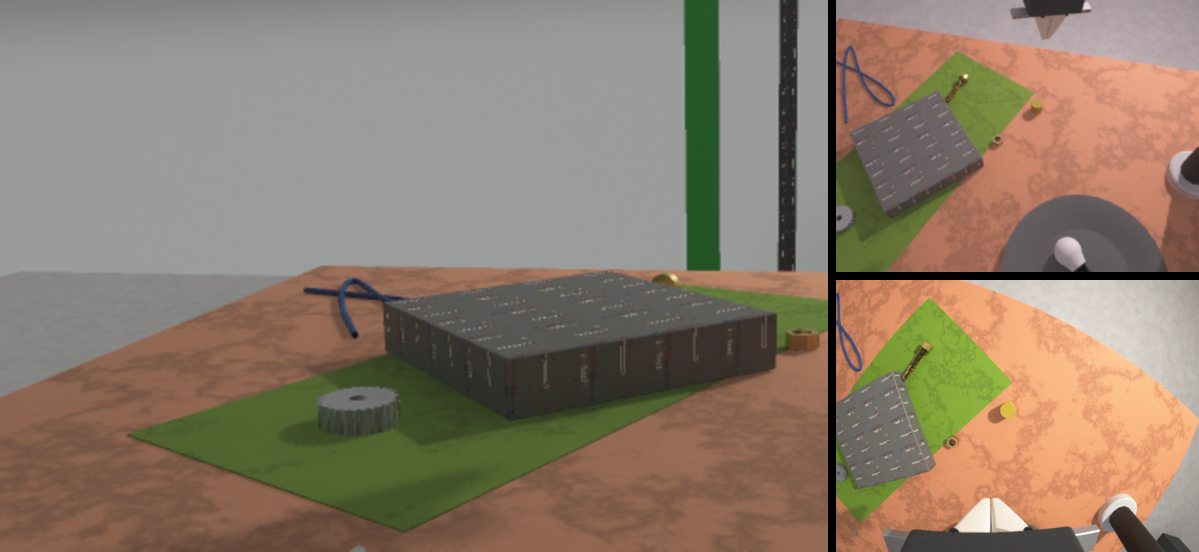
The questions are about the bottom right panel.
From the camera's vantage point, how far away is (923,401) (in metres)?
0.354

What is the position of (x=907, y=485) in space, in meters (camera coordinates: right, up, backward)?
(-0.225, -0.144, -0.378)

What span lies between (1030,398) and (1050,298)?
40.70 inches

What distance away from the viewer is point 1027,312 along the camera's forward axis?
33.8 cm

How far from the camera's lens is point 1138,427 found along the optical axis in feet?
1.233

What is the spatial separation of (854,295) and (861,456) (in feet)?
1.171

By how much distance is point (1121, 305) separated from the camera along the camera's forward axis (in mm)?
1142

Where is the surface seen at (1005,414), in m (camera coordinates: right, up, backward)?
(-0.019, 0.003, -0.339)

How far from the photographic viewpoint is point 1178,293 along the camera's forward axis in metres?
1.129

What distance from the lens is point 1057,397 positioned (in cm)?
36.2

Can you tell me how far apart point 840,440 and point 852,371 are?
147 millimetres

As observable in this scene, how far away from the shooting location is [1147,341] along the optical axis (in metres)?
1.182

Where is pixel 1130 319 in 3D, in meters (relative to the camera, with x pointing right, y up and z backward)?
(0.757, 0.619, -1.158)

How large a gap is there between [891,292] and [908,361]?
16.0cm

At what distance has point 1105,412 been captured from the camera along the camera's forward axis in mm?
369

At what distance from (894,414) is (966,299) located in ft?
0.786

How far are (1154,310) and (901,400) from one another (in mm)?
1605

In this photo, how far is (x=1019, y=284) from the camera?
43.66 inches
